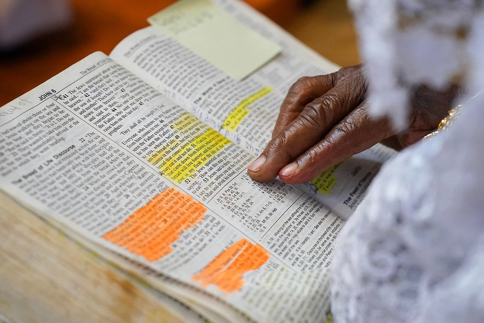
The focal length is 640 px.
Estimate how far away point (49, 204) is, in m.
0.390
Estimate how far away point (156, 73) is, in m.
0.504
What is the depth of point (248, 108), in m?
0.516
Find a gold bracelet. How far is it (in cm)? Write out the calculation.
Pixel: (445, 122)
Edge pixels: (422, 139), (461, 106)
Size in pixels = sqrt((461 - 422)^2 + (139 - 106)^2) = 51 px
Actual size: about 3.6 cm
Depth = focal length * actual size / size in pixels = 640 * 3.6 / 51 = 45.2 cm
